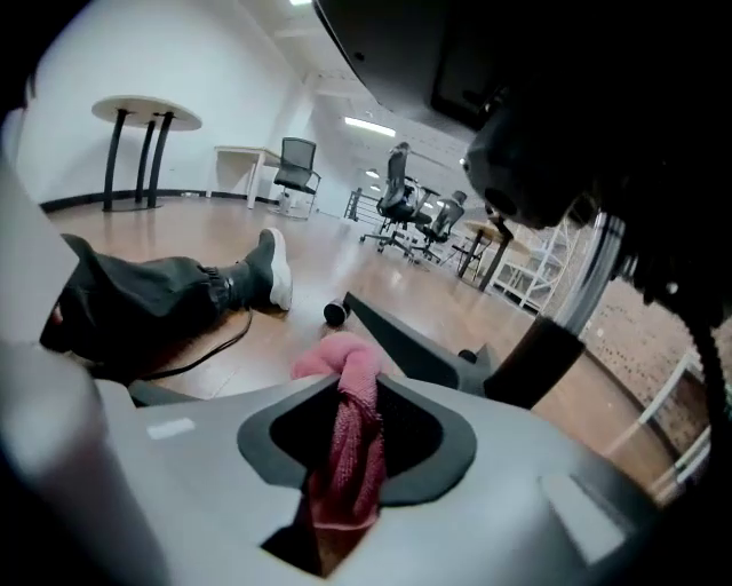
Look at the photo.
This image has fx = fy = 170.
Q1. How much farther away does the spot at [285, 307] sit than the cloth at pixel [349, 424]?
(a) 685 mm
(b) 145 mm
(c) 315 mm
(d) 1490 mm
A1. (c)

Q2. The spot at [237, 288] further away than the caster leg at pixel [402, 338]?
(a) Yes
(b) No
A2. (a)

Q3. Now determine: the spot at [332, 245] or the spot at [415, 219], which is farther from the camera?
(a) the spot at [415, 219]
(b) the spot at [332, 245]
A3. (a)

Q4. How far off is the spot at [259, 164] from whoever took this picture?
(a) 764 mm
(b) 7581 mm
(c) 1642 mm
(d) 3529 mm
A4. (c)

